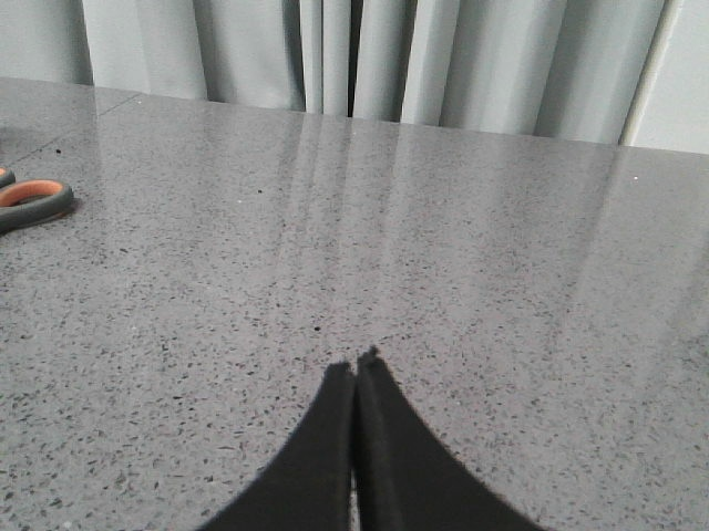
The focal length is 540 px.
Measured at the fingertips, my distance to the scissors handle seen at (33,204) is 11.4 inches.
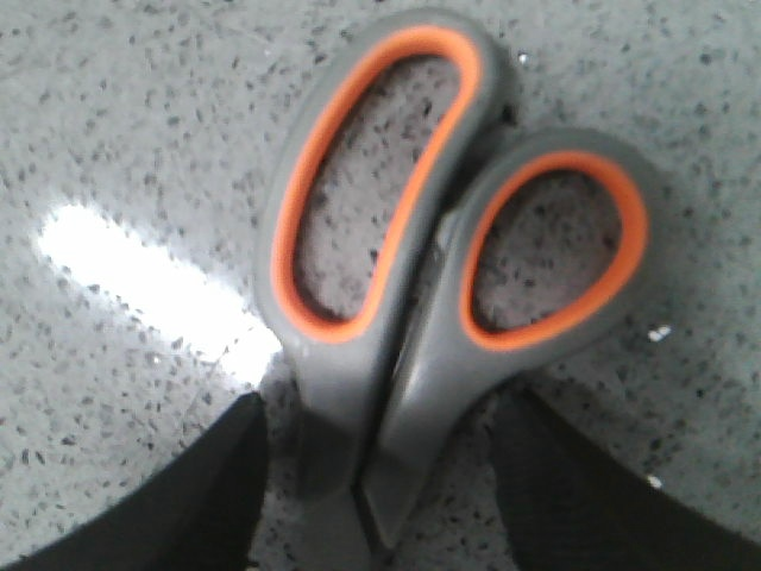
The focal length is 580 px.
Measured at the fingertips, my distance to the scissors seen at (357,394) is 0.4 inches.
